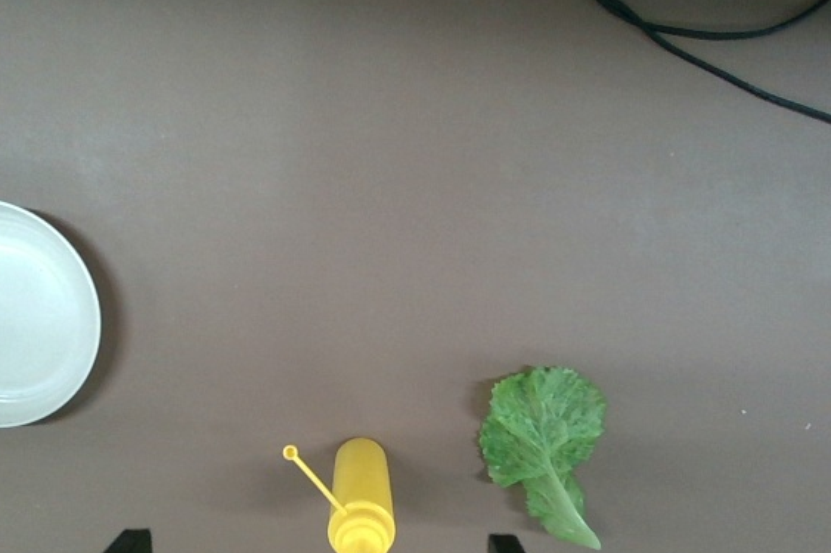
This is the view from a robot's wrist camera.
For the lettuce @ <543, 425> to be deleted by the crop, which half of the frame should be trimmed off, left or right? Right.
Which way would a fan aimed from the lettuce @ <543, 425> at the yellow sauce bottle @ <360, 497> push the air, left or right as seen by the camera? Left.
